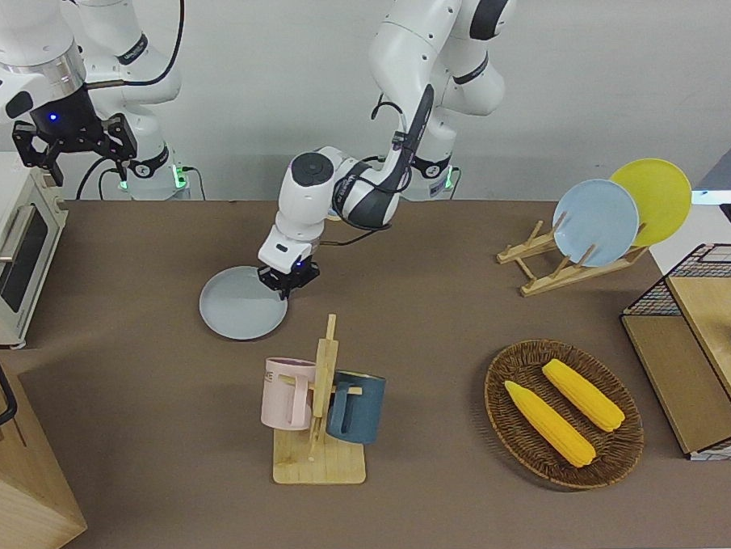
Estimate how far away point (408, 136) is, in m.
0.82
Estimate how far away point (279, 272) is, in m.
0.99
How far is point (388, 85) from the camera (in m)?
0.81
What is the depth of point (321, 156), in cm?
80.1
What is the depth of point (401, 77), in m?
0.80
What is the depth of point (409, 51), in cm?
78.8
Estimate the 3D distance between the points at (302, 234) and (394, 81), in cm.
29.0
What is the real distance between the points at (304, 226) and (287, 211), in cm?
4.1
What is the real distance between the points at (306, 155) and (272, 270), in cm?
25.8
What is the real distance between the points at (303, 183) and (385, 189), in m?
0.15
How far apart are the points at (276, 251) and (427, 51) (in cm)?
40.7
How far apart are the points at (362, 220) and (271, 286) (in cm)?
25.9
